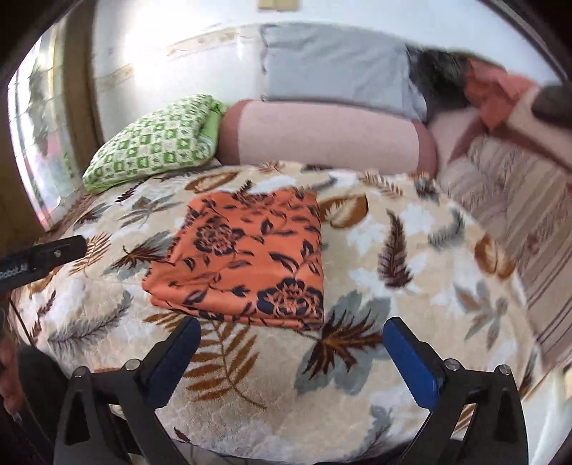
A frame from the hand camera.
Input: Can you tell how far the surface at x=145, y=275 is from the camera?
Output: 9.2 inches, roughly.
Input: The surface at x=335, y=404 and the surface at x=295, y=62: distance?
Output: About 38.2 inches.
Input: If you stretched a string from the surface at x=232, y=267 straight to the surface at x=180, y=113, how long would it be?
Output: Approximately 25.4 inches.
Input: Is the surface at x=335, y=404 more in the foreground than the surface at x=232, y=267? (yes/no)
Output: yes
Input: The surface at x=399, y=146 is how far from the camera?
Output: 25.3 inches from the camera.
Input: Give the depth of the surface at x=191, y=109 relative to the camera.
Output: It's about 23.6 inches away.
Input: What distance is the surface at x=180, y=113 from the camera at?
Output: Maybe 22.6 inches.
